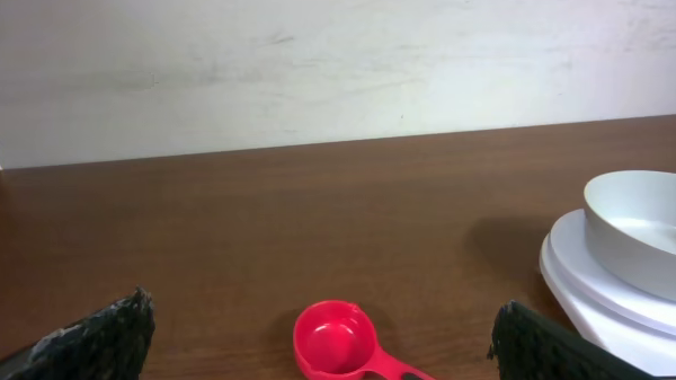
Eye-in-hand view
depth to the spot at (43, 89) - 0.56 m
proximity winner the spot at (375, 233) vs the spot at (248, 159) - The spot at (375, 233)
distance from the spot at (375, 233) to the spot at (186, 180) - 0.31 m
